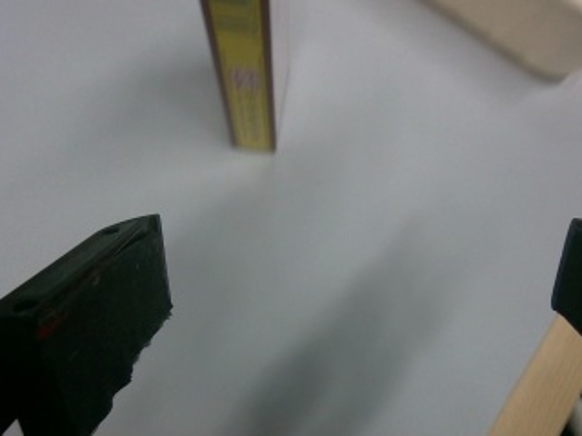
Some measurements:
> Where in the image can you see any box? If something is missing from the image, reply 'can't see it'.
246,73
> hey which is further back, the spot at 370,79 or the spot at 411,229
The spot at 370,79 sits farther back.
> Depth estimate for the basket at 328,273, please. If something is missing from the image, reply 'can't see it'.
can't see it
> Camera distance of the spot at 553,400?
It's about 16.1 centimetres away.
